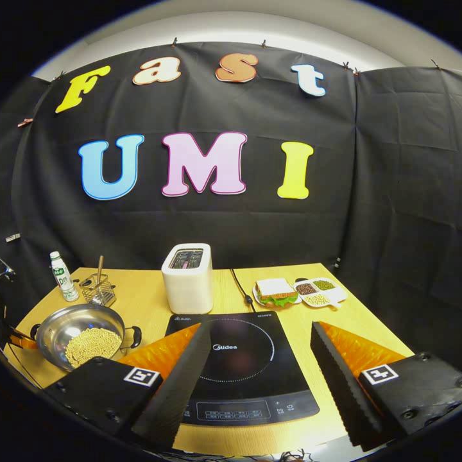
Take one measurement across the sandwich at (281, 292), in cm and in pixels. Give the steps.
True size ~ 11.4 cm
Opposite edges: (257, 294), (295, 291)
Apparent size = sqrt((295 - 257)**2 + (294 - 291)**2) = 38 px
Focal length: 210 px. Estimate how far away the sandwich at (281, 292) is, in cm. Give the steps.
Distance from the camera = focal length * true size / apparent size = 210 * 11.4 / 38 = 63.0 cm
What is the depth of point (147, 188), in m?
0.78
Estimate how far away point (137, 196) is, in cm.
77.5
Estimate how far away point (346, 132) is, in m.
0.95
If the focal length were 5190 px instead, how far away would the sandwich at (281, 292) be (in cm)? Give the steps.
Distance from the camera = focal length * true size / apparent size = 5190 * 11.4 / 38 = 1557.0 cm
